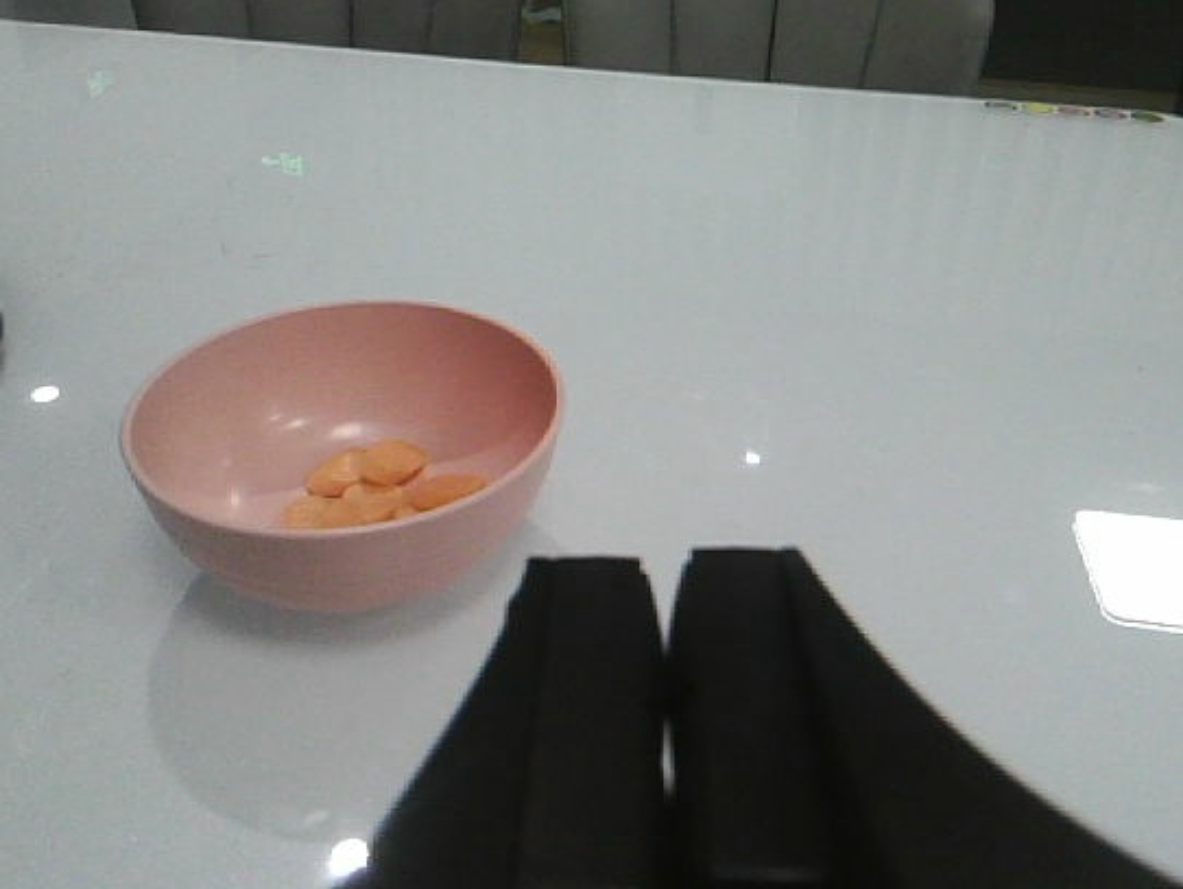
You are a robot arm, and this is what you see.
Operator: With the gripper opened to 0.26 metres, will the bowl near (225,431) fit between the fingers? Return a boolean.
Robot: True
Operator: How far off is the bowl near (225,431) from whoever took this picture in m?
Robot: 0.370 metres, roughly.
